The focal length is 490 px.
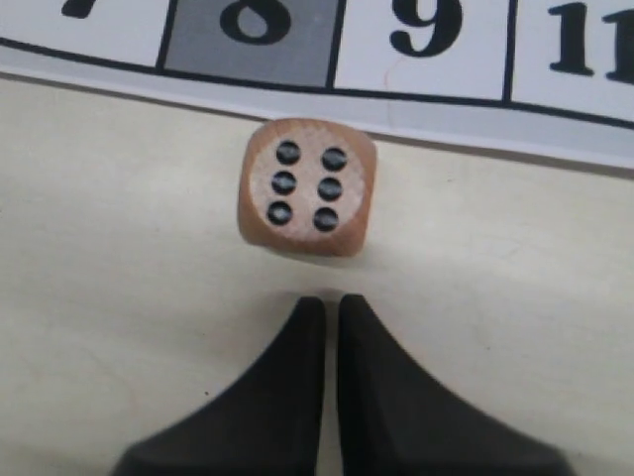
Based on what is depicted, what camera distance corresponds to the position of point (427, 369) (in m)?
0.128

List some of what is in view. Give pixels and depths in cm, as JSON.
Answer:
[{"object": "tan wooden die", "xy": [304, 191], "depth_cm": 10.5}]

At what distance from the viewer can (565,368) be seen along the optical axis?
5.03 inches

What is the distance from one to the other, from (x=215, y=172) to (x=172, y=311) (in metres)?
0.039

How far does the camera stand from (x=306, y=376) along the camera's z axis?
0.259 ft

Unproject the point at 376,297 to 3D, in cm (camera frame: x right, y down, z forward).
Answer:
(1.6, 2.1, 13.0)

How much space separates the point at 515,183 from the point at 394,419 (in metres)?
0.087

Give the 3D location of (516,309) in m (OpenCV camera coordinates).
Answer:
(0.053, 0.024, 0.129)

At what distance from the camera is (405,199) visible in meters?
0.132

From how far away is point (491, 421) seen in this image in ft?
0.214

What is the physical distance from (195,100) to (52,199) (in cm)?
4.7

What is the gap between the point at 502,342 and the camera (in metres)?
0.128

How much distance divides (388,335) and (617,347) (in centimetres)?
7.3

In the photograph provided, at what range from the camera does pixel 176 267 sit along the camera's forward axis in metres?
0.131

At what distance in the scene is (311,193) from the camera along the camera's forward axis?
0.344 ft
